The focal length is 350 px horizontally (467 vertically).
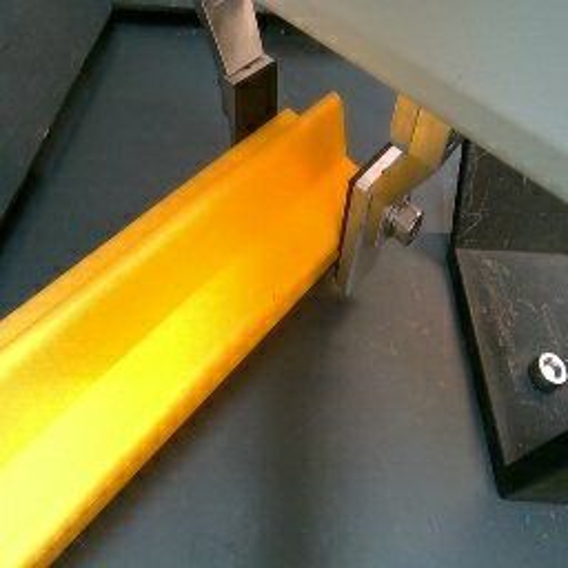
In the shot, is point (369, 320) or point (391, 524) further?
point (369, 320)

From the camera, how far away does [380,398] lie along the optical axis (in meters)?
0.132

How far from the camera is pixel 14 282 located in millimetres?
150

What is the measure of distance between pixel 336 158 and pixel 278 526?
0.336 ft

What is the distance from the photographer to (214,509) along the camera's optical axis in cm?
11.4

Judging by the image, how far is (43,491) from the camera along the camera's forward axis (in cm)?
8.8

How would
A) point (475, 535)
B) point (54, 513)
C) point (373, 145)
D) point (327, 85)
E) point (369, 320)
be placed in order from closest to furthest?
point (54, 513)
point (475, 535)
point (369, 320)
point (373, 145)
point (327, 85)

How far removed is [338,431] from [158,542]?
66 millimetres

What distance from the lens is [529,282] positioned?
14.7cm

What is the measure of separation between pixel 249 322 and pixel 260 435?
0.035 m

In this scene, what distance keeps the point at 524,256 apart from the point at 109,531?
0.183 metres

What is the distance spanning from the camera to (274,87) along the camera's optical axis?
0.137 m

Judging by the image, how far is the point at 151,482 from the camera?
0.117 metres

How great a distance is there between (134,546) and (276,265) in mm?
81

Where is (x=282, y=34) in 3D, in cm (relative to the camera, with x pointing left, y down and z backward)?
(-0.4, -13.5, -24.7)

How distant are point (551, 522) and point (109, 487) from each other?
0.455 feet

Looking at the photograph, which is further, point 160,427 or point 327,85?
point 327,85

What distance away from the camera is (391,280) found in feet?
0.511

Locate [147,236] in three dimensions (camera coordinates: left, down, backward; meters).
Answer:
(0.038, -0.011, -0.103)

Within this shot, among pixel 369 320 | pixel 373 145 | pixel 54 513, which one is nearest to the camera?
pixel 54 513

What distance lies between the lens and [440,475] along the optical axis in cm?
12.0

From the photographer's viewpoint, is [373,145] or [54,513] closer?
[54,513]

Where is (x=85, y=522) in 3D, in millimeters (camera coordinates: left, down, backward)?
(51, 48, -92)
